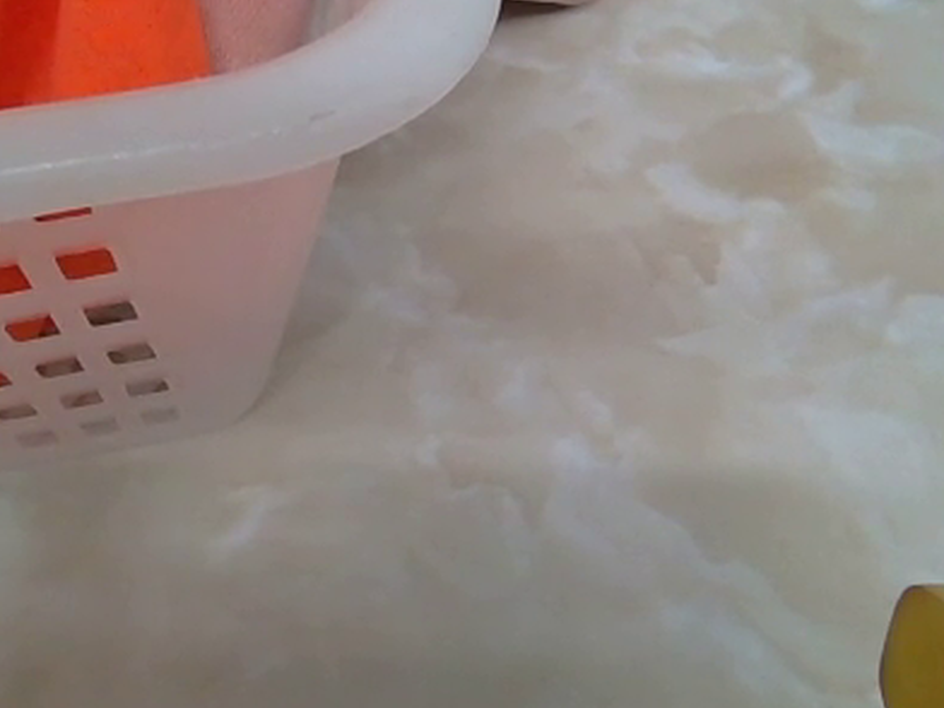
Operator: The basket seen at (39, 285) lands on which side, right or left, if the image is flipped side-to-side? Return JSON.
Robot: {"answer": "right"}
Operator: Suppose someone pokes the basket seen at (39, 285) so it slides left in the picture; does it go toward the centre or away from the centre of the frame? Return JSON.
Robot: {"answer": "away from the centre"}
